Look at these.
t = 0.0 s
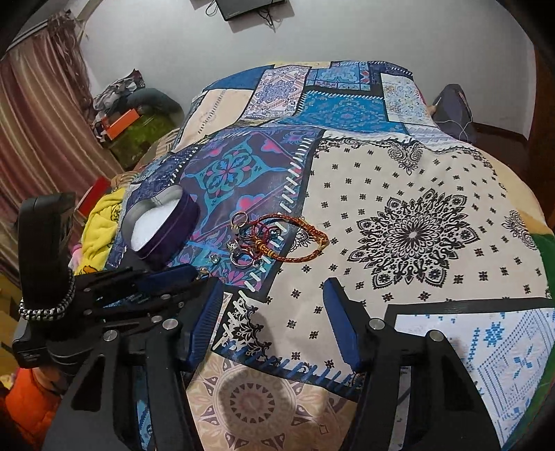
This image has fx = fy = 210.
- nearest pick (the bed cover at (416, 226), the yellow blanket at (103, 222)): The bed cover
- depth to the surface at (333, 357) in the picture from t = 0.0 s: 113mm
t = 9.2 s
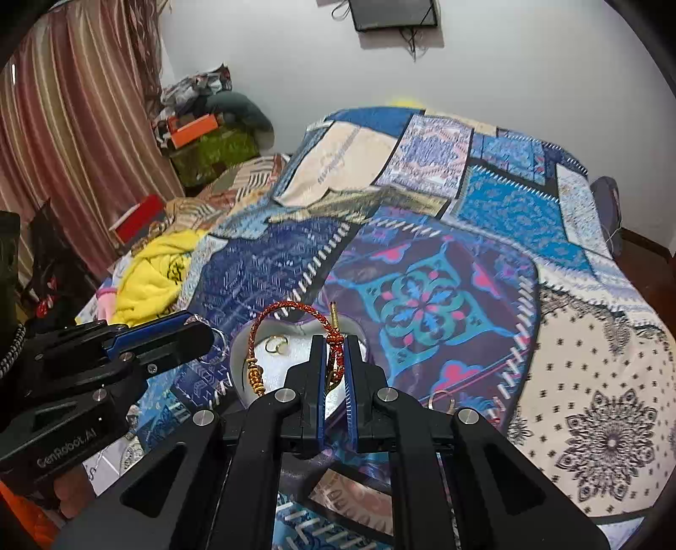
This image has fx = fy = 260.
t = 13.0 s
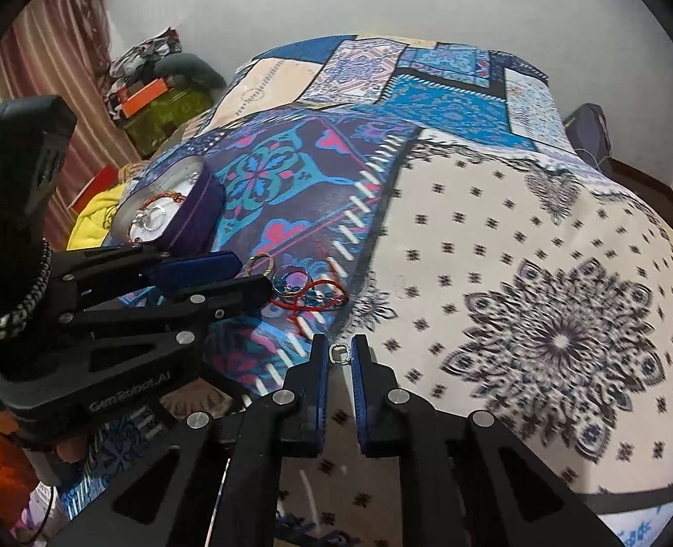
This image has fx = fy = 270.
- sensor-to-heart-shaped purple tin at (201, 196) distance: 173mm
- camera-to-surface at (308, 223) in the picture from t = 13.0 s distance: 165mm
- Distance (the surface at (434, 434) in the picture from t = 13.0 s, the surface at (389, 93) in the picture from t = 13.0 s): 519mm
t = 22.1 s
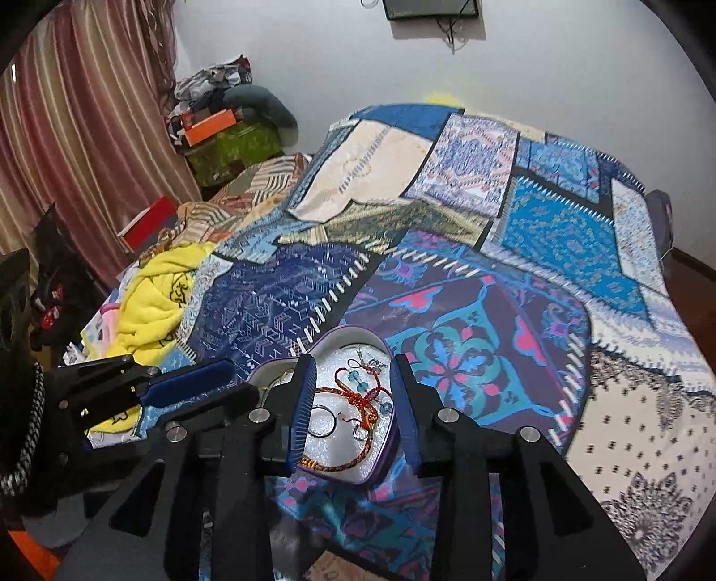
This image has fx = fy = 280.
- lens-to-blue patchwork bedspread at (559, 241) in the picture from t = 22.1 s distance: 320mm
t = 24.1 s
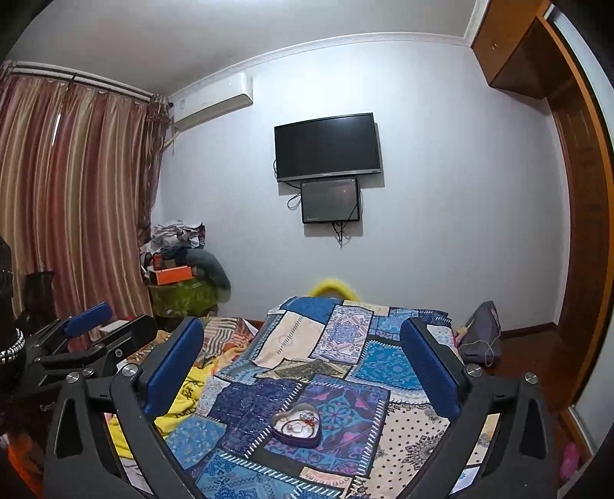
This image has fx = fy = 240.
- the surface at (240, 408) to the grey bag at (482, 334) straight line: 1516mm
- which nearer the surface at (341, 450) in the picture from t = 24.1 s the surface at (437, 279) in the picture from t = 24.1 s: The surface at (341, 450) in the picture from t = 24.1 s
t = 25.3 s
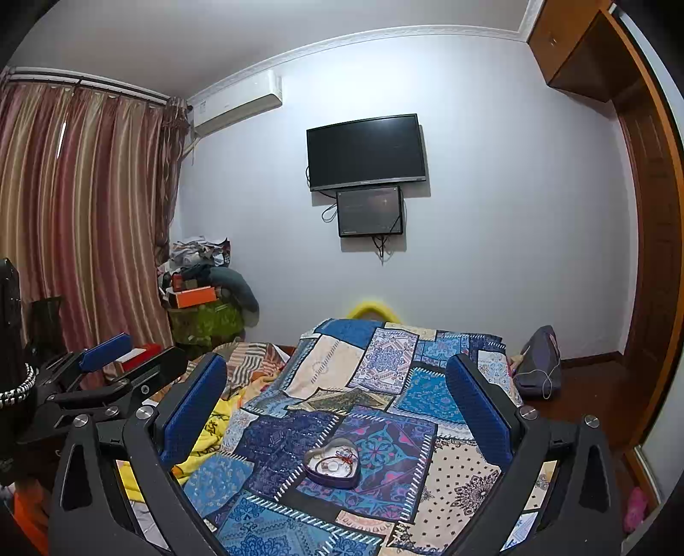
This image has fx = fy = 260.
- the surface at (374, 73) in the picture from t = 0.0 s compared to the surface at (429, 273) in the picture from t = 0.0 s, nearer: The surface at (429, 273) in the picture from t = 0.0 s
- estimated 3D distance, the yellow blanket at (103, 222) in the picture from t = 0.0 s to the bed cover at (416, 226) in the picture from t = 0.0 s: 676mm
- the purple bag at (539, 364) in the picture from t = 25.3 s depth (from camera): 1143mm
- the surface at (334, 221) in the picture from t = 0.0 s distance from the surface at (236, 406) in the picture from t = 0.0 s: 174mm
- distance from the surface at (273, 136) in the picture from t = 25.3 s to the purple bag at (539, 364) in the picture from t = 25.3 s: 2346mm
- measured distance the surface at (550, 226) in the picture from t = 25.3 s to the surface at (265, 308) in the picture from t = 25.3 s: 2111mm
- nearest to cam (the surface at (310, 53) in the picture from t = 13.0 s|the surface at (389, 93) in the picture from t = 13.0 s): The surface at (389, 93) in the picture from t = 13.0 s
